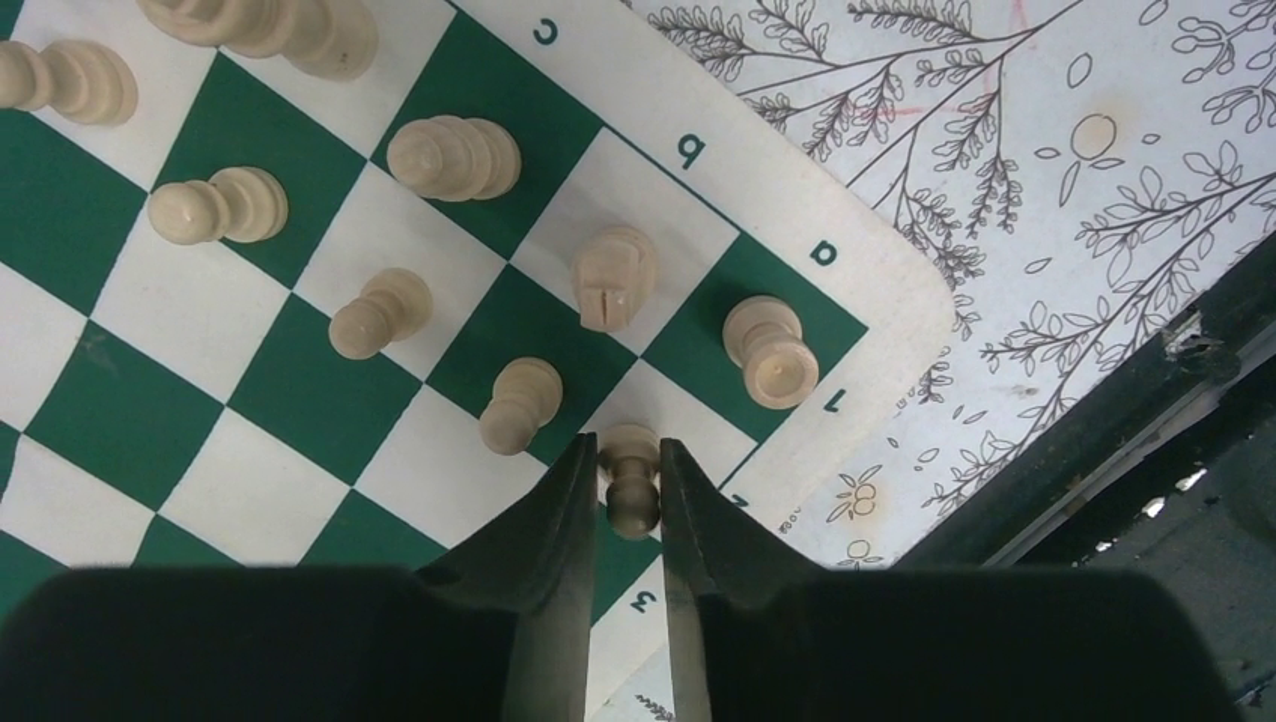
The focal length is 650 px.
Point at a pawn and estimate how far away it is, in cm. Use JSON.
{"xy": [72, 75], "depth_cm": 12.6}
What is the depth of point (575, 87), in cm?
13.4
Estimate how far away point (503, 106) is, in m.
0.136
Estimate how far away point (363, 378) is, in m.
0.157
